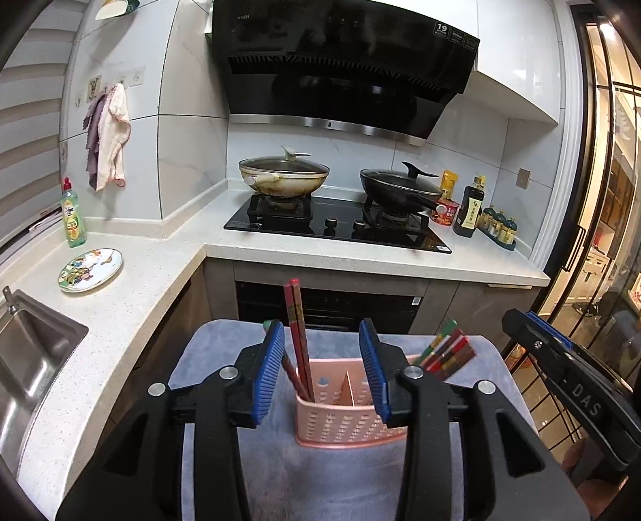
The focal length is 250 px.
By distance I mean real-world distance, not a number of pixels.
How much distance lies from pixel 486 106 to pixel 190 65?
136.8cm

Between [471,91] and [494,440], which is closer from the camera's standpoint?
[494,440]

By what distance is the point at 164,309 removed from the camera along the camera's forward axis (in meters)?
0.433

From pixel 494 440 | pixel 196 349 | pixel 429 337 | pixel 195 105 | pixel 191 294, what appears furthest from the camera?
pixel 195 105

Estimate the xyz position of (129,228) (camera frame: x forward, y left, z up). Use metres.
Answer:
(0.602, 0.592, 0.100)

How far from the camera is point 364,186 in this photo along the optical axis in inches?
34.65

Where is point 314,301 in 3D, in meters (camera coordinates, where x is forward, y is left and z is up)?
(0.754, 0.018, -0.126)

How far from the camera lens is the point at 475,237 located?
0.996 m

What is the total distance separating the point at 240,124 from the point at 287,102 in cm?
27.0

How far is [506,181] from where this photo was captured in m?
1.030

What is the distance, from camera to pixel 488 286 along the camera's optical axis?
74.0cm

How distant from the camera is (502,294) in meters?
0.769

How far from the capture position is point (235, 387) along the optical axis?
0.249 feet

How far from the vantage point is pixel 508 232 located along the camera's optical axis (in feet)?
3.022

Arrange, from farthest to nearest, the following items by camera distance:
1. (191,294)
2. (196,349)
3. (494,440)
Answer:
(191,294), (196,349), (494,440)

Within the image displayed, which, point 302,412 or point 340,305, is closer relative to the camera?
point 302,412

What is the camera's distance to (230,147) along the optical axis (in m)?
1.051

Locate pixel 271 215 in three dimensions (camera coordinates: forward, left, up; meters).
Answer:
(0.835, 0.169, 0.153)

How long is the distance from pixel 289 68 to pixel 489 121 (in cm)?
105.5

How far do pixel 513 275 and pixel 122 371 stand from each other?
3.678 ft

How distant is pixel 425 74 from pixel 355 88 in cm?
28.9

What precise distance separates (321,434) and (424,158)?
120.9 centimetres

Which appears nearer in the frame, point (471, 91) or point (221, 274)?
point (221, 274)
